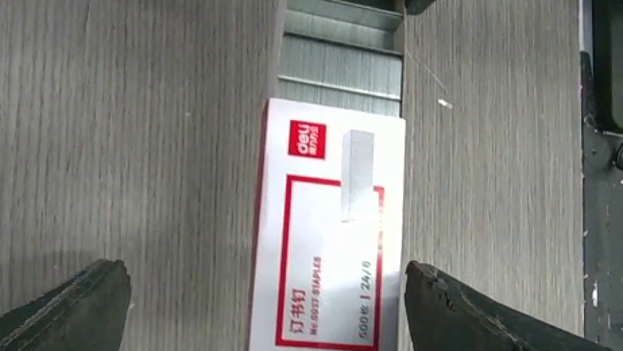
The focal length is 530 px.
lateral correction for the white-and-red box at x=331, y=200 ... right
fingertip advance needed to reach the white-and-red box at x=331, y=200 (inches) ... 0.3
